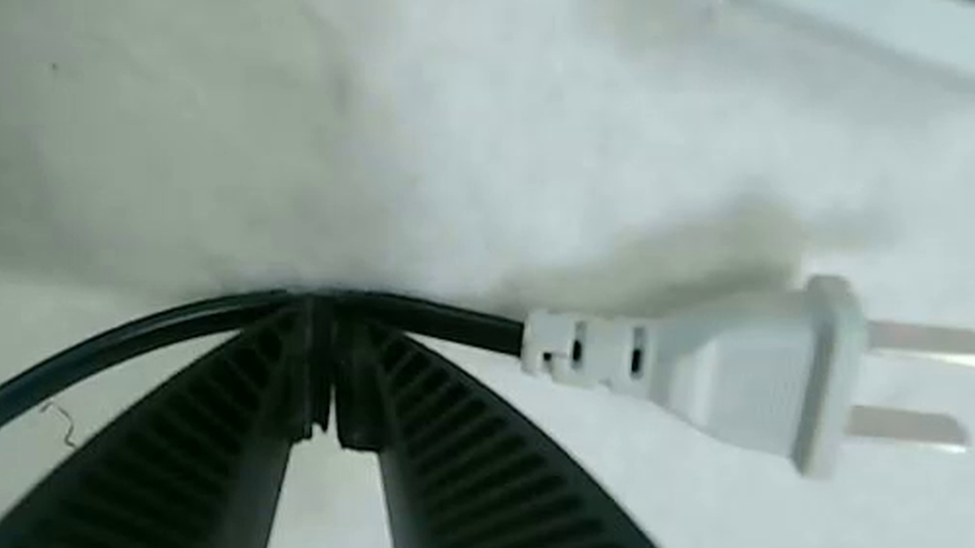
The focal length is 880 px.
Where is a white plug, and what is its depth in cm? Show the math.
Location: (751, 365)
Edges: (725, 442), (781, 292)
Apparent span = sqrt((781 - 725)^2 + (442 - 292)^2) = 160 px
True span ≈ 2.4 cm
Distance from the camera = focal length * true span / apparent span = 880 * 2.4 / 160 = 13.2 cm
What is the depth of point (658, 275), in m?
0.14
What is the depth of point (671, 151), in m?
0.13
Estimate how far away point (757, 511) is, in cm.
16.7
